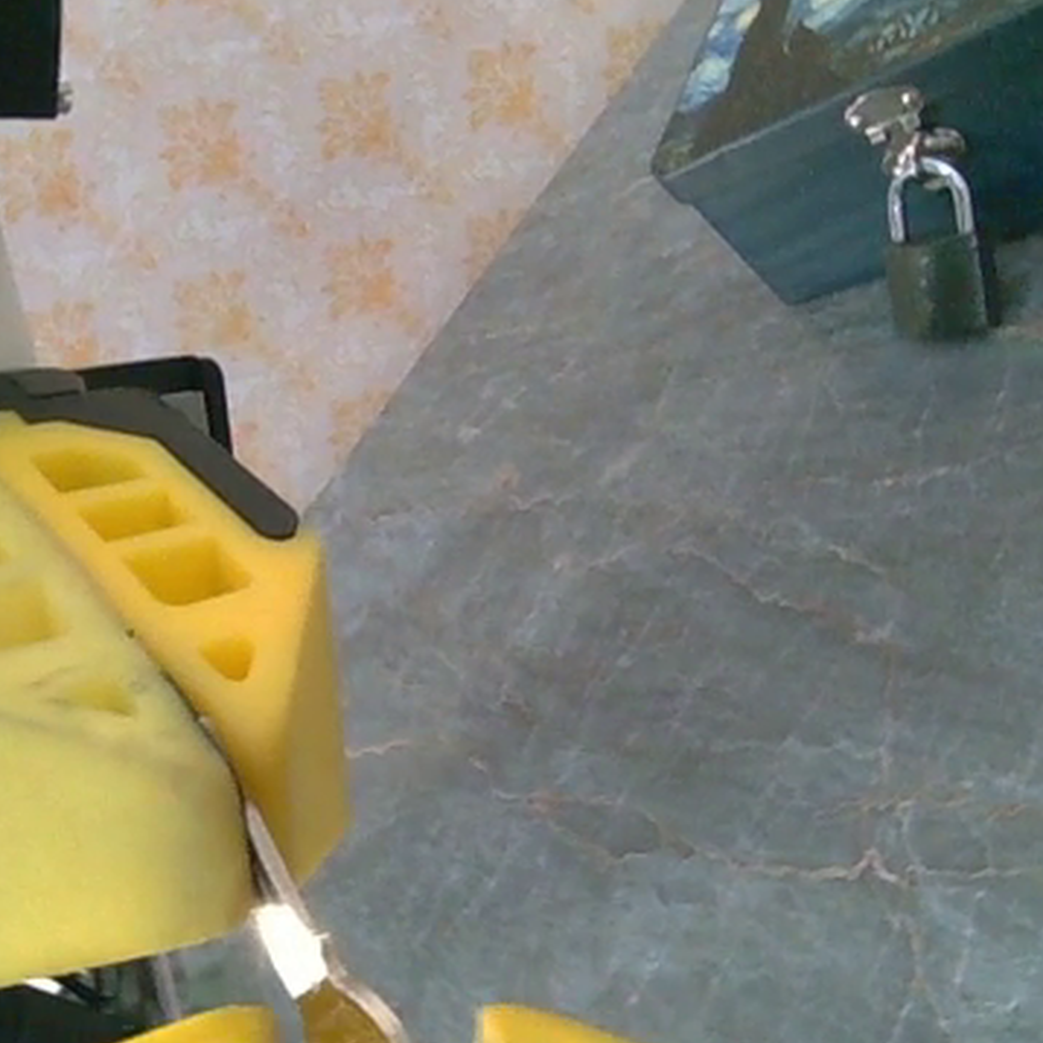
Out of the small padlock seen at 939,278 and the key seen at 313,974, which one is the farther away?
the small padlock

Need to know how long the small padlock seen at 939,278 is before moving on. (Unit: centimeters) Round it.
5 centimeters

